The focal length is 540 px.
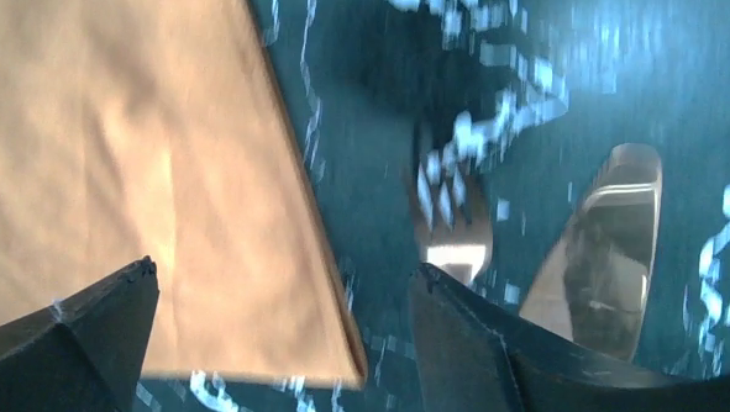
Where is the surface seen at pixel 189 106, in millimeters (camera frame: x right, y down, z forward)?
(-64, -36, 189)

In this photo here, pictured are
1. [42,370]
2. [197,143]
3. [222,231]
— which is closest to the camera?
[42,370]

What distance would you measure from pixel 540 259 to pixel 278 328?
0.386 ft

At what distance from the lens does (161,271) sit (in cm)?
23.9

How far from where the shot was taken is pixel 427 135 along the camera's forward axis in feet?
0.594

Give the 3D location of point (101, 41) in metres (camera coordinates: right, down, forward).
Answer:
(-0.093, -0.059, 0.181)

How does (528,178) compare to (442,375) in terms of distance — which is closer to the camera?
(442,375)

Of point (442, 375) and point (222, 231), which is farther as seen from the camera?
point (222, 231)

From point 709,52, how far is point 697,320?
0.098 metres

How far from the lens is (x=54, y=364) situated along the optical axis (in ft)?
0.272

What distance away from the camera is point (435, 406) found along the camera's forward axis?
0.122 m

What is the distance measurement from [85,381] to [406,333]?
15.6cm

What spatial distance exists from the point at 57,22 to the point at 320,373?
18.7 centimetres

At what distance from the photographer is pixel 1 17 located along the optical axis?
0.599ft

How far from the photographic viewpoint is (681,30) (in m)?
0.152

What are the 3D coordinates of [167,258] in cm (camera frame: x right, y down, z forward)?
(-8.9, 2.4, 23.4)

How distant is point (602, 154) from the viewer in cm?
17.5

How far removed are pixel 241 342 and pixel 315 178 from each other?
0.340ft

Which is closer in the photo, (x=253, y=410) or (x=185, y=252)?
(x=185, y=252)

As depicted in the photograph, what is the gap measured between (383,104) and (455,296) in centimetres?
8.4

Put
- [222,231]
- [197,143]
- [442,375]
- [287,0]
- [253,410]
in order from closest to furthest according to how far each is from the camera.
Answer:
[442,375], [287,0], [197,143], [222,231], [253,410]

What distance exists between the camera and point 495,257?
7.98 inches

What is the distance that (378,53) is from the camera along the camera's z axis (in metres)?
0.169
